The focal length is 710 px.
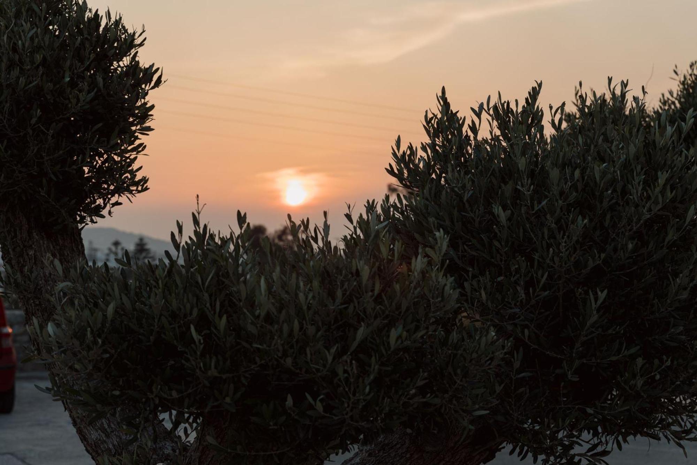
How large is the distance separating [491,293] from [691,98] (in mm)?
9950

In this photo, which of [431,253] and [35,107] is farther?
[35,107]

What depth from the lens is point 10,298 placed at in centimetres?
638

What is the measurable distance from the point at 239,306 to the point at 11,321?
66.0 ft

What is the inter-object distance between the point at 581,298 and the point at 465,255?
0.89 meters

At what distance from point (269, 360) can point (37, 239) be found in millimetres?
3375

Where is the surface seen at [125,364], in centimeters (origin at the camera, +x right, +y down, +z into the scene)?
(-140, 83, 448)

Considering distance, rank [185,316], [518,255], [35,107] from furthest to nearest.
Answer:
[35,107] > [518,255] > [185,316]

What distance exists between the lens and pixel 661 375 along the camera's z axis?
5.53 meters

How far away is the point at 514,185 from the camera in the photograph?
5352mm

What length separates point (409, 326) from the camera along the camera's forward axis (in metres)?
4.27

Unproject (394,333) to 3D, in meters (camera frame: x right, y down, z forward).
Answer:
(0.26, 0.58, 4.09)

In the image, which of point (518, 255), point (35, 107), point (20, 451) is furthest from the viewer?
point (20, 451)

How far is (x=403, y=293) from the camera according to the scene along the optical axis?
436cm

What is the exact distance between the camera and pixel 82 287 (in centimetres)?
480

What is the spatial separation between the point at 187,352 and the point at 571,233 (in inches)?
108

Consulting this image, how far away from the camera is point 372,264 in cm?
450

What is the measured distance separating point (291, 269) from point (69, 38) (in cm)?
343

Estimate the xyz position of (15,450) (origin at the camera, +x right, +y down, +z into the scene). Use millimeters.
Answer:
(-5571, 3648, 11938)

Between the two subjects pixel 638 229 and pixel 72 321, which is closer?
pixel 72 321

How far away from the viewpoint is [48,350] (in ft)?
19.5

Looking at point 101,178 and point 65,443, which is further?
point 65,443

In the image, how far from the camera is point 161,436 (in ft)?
19.2
